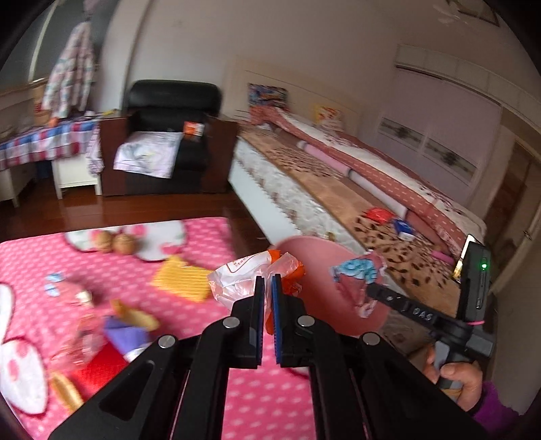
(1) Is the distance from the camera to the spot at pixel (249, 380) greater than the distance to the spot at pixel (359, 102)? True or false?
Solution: False.
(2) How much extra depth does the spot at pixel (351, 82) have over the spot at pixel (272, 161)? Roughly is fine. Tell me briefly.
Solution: Looks like 1.0 m.
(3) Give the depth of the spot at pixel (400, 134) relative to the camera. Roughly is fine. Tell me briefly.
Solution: About 2.3 m from the camera.
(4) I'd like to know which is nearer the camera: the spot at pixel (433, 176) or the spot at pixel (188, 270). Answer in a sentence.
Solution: I'd say the spot at pixel (188, 270).
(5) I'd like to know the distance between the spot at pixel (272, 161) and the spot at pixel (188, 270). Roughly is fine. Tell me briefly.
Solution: Approximately 0.8 m.
